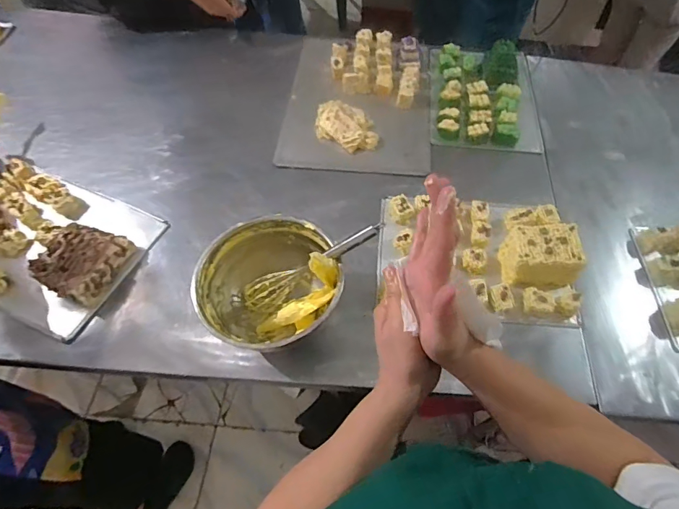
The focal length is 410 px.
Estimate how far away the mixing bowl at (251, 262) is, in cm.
64.9
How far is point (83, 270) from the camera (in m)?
0.676
